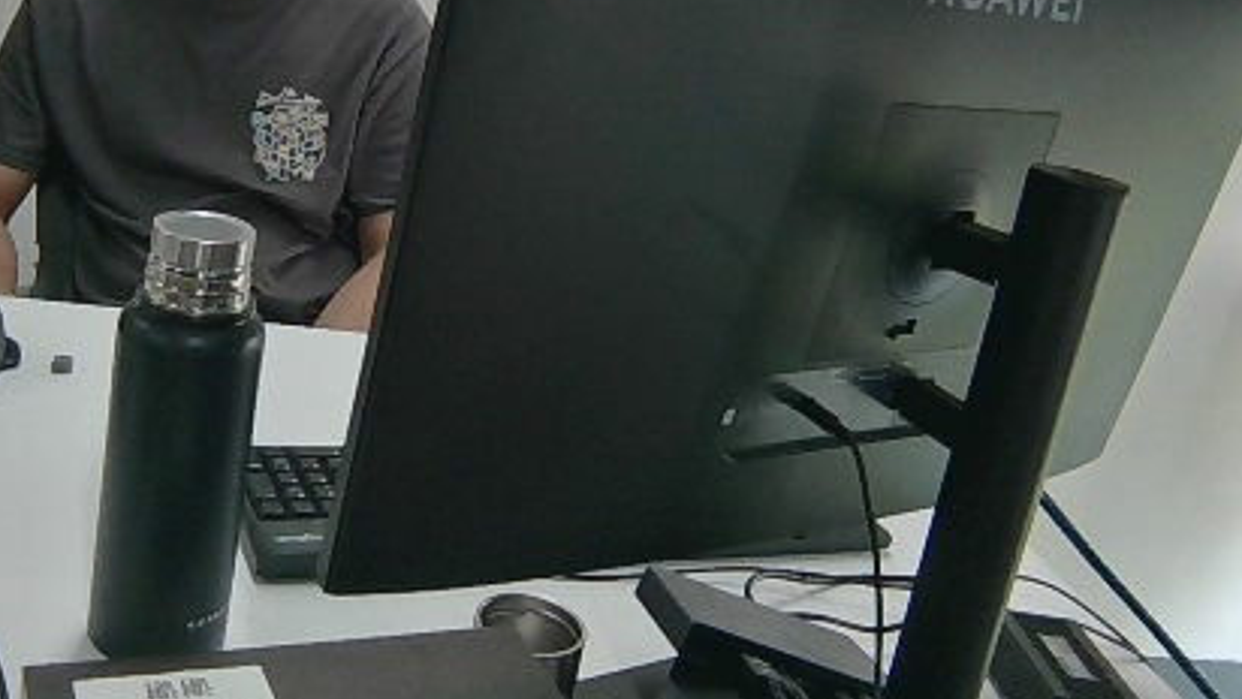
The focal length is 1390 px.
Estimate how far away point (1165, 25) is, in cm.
66.3
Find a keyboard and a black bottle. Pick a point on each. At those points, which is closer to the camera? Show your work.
Keyboard: pixel (287, 477), depth ≈ 88.0 cm
Black bottle: pixel (188, 326), depth ≈ 64.9 cm
Compare the depths: 64.9 < 88.0
Closer: black bottle
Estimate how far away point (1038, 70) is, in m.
0.617
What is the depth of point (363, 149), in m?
1.487
